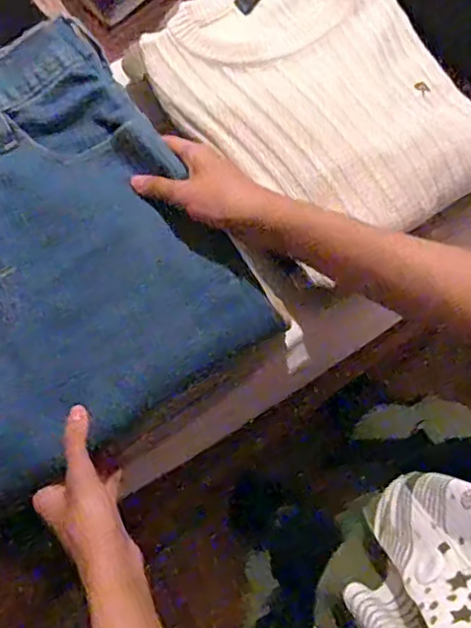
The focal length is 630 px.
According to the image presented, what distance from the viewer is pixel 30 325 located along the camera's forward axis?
1.496 feet

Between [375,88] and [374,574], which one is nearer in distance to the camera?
[374,574]

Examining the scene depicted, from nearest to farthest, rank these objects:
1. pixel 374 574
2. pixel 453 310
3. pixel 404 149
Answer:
pixel 374 574 → pixel 453 310 → pixel 404 149

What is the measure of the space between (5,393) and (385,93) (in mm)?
395

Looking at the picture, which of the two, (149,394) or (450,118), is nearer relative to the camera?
(149,394)

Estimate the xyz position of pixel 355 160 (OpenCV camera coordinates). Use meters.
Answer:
(0.099, -0.127, 0.516)

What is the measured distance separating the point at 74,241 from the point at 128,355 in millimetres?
94

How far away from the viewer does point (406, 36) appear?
1.925ft

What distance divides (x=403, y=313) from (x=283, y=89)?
23.3 centimetres

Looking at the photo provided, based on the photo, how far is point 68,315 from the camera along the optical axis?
464 mm

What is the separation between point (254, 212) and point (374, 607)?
0.813 feet

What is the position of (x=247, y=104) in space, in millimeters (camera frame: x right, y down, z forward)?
(11, -180, 533)

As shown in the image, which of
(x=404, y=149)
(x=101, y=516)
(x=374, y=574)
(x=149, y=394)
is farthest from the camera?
(x=404, y=149)

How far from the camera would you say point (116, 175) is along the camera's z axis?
47.2 centimetres

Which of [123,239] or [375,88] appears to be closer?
[123,239]

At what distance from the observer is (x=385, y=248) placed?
0.406 meters

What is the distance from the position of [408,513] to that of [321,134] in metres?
0.327

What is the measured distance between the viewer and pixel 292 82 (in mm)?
529

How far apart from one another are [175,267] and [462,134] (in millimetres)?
279

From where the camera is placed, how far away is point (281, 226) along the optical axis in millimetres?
425

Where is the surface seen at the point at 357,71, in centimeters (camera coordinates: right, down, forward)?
(10.6, -21.2, 54.3)

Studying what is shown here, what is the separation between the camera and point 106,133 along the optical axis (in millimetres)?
471

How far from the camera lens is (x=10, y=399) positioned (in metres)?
0.447
